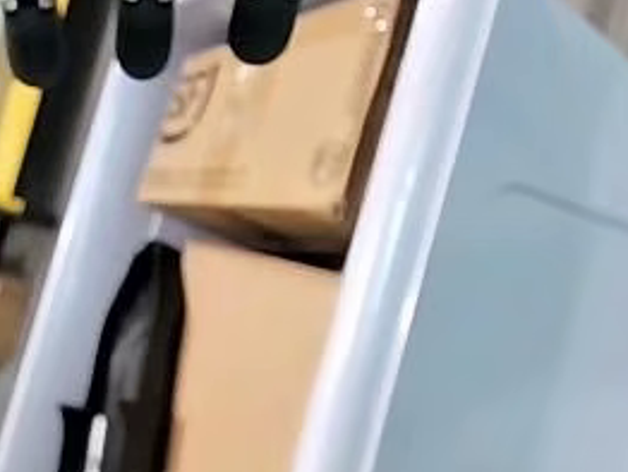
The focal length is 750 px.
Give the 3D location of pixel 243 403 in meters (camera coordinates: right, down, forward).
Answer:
(-0.038, 0.089, 0.412)

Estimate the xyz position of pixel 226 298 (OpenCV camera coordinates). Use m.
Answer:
(-0.049, 0.036, 0.437)

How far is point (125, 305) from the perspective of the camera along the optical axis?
475 millimetres

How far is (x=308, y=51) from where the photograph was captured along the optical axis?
40.4 cm

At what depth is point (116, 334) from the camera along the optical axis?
47.1 centimetres

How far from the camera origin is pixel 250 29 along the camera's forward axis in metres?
0.188

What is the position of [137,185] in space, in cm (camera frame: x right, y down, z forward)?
(-11.6, -3.4, 49.9)

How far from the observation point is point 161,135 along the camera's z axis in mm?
489

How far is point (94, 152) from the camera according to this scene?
49.9 cm

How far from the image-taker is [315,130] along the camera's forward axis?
38.3 centimetres

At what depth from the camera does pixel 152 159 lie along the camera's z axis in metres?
0.491

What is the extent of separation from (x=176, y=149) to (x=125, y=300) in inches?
4.06

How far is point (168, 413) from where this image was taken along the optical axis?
44.7 cm
